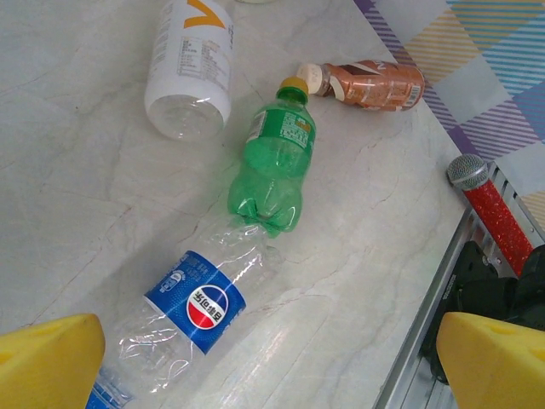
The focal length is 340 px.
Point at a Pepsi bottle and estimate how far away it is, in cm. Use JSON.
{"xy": [192, 307], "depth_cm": 20.1}
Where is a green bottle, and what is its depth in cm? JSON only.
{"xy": [272, 162], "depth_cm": 26.9}
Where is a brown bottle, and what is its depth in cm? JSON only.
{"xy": [366, 83], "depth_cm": 38.5}
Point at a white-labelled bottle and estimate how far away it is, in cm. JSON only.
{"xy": [192, 60], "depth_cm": 24.1}
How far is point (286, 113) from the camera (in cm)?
28.4
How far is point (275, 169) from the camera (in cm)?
26.8
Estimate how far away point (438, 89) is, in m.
0.592
